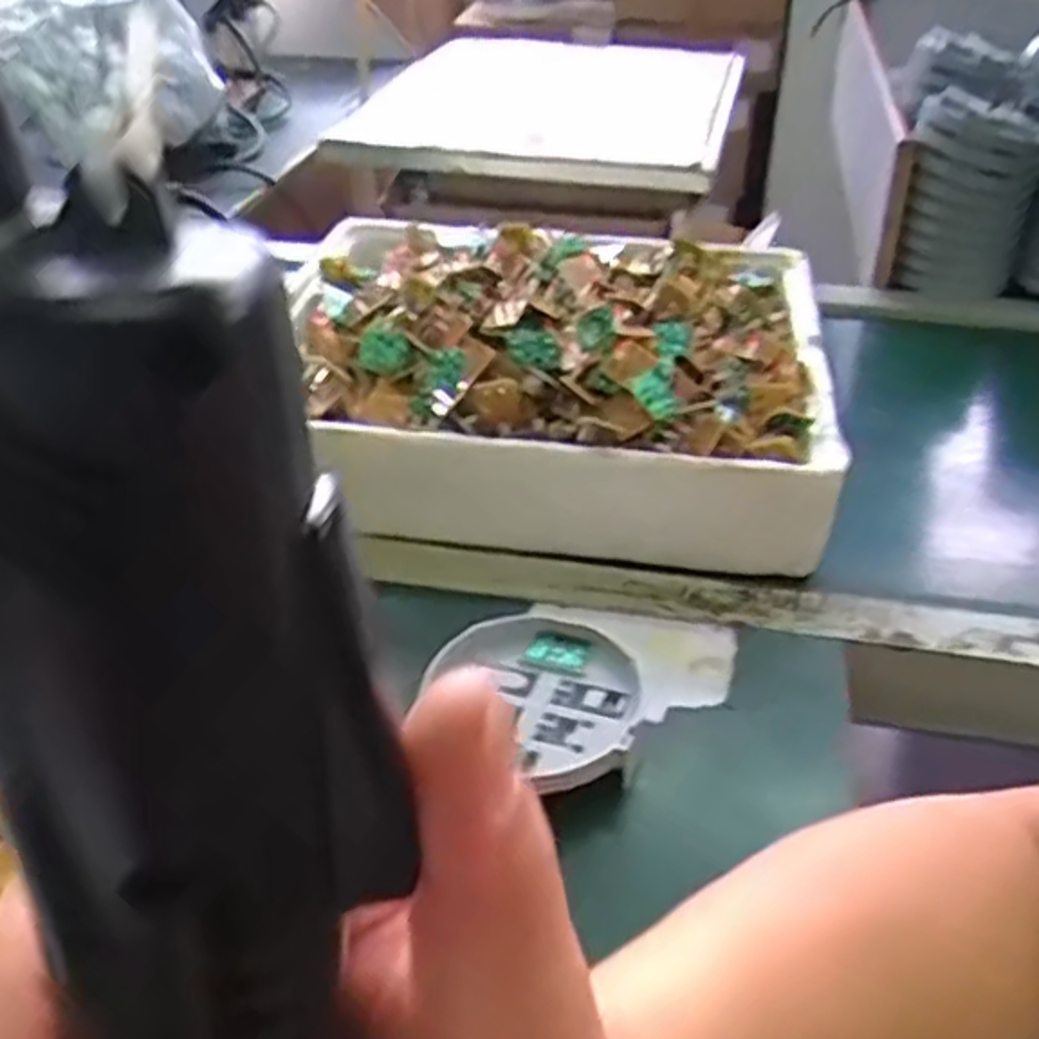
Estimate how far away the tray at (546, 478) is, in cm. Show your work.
Opposite edges: (356, 531), (824, 347)
Actual size: about 34.6 cm
Apparent size = sqrt((824 - 356)^2 + (531 - 347)^2) = 503 px
Focal length: about 1030 px
Depth = focal length * actual size / apparent size = 1030 * 34.6 / 503 = 70.9 cm
